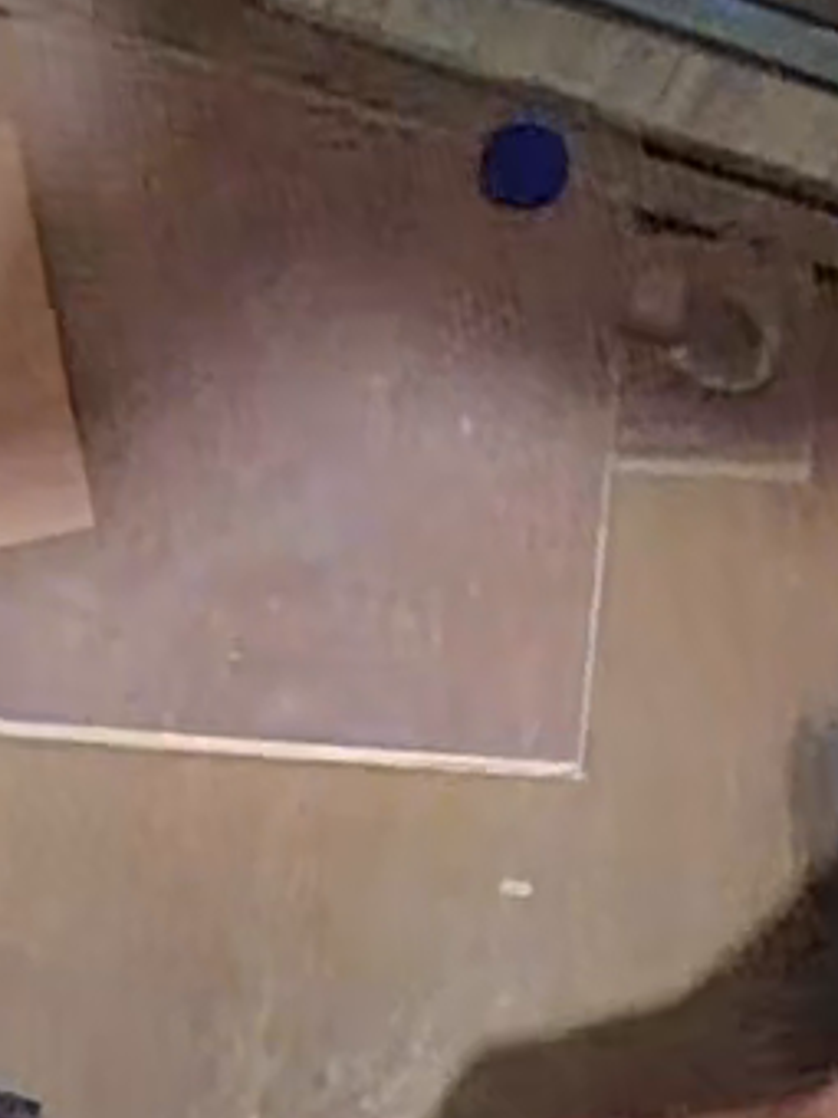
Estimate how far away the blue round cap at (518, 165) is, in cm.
70.2
